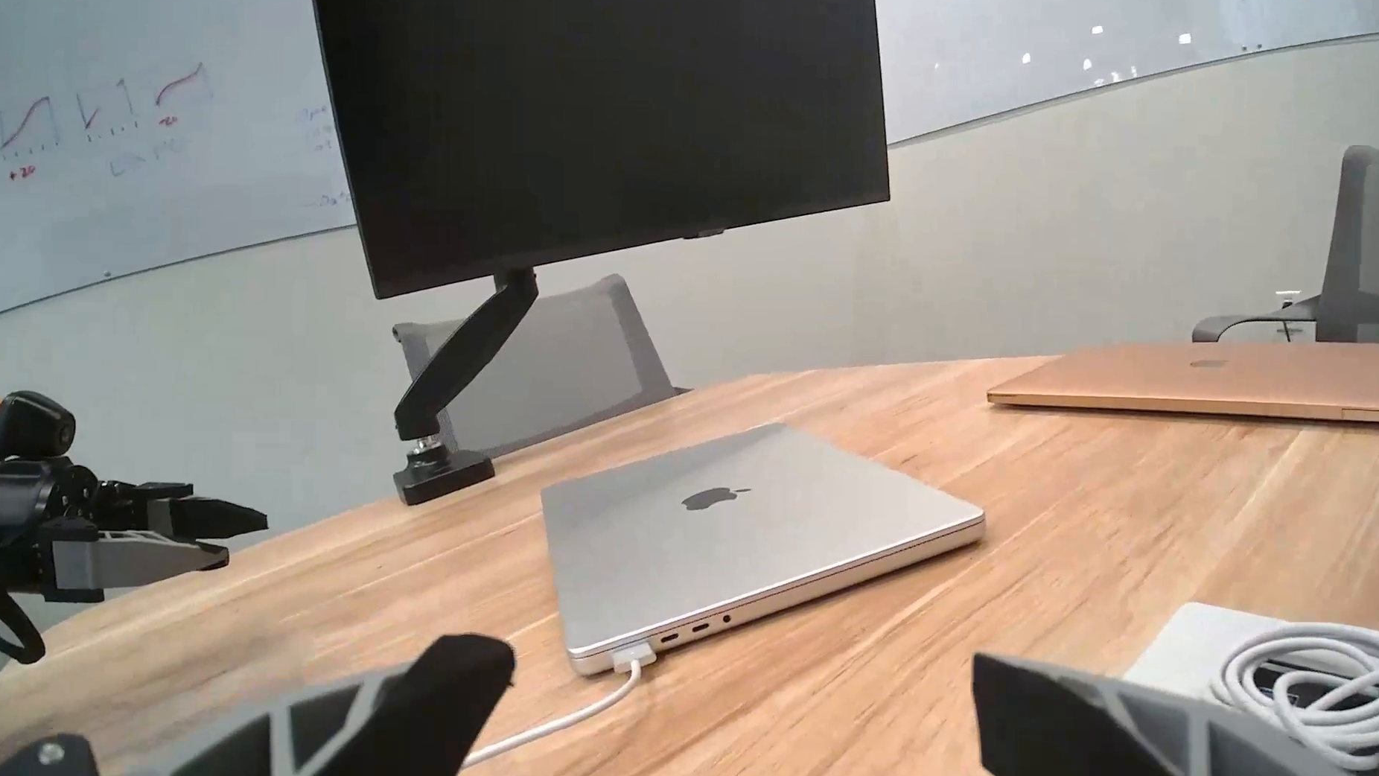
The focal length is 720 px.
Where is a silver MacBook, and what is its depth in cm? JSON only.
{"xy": [674, 548], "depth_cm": 41.3}
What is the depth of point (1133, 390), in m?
0.527
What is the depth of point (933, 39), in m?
2.464
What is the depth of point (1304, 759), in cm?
6.4
